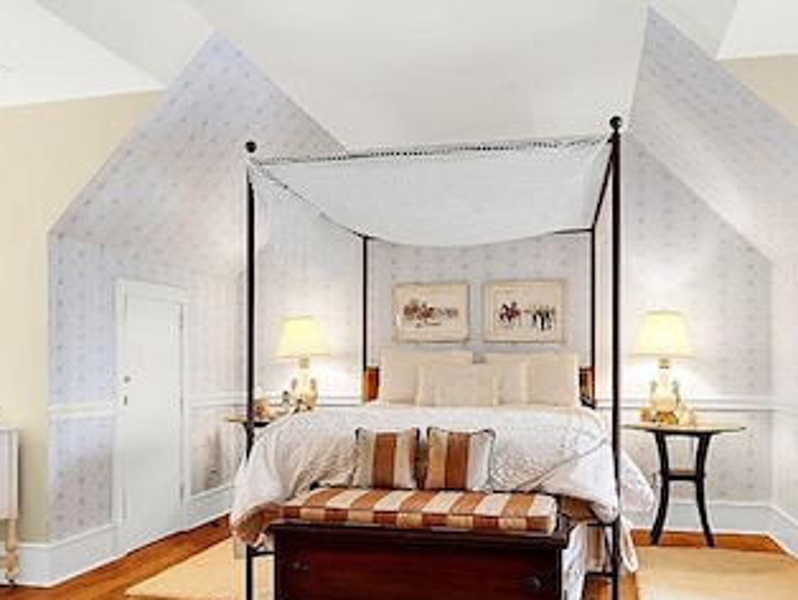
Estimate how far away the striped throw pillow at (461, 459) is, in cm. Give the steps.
Endpoints: (420, 459), (491, 459)
Actual size ~ 31.0 cm
Apparent size = 491 - 420 = 71 px
Focal length ~ 850 px
Distance = focal length * actual size / apparent size = 850 * 31.0 / 71 = 371.1 cm
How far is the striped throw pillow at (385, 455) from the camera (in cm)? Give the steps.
Endpoints: (353, 458), (418, 458)
Actual size ~ 28.8 cm
Apparent size = 418 - 353 = 65 px
Distance = focal length * actual size / apparent size = 850 * 28.8 / 65 = 376.6 cm
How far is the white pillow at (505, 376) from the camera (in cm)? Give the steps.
Endpoints: (505, 353), (505, 405)
Actual size ~ 35.1 cm
Apparent size = 405 - 353 = 52 px
Distance = focal length * actual size / apparent size = 850 * 35.1 / 52 = 573.8 cm
